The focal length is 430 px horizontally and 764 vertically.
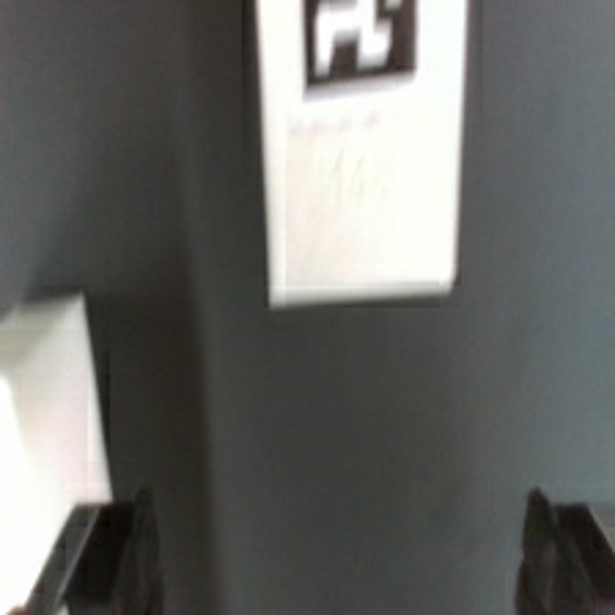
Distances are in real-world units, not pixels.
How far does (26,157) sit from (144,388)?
48 mm

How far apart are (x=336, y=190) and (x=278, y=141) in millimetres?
12

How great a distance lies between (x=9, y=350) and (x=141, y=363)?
0.032 metres

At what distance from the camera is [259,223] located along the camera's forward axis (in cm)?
11.9

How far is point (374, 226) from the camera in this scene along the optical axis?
8.3 centimetres

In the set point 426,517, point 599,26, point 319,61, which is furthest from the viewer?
point 426,517

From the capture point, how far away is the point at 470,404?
12.5cm

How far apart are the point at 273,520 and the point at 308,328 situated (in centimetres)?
3.8

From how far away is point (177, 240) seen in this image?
12.1 cm

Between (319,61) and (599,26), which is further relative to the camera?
(599,26)

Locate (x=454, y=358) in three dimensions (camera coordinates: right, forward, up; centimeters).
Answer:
(4.0, 12.3, -0.9)

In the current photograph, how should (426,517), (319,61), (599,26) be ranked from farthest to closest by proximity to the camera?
(426,517) → (599,26) → (319,61)

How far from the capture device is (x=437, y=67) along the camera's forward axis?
0.078 meters

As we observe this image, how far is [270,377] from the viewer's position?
0.127 metres

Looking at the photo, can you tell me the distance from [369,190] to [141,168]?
2.69 inches

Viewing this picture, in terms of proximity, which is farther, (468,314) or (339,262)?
(468,314)

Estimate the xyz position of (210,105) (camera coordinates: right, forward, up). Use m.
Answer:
(-0.027, 0.114, 0.029)

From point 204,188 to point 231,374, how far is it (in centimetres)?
3.1

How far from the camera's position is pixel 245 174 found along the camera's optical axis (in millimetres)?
117

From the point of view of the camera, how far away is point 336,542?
13.5 cm

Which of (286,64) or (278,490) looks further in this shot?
(278,490)

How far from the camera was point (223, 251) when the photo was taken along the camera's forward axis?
0.121 m

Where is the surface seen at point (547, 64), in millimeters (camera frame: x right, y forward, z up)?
(59, 108, 33)
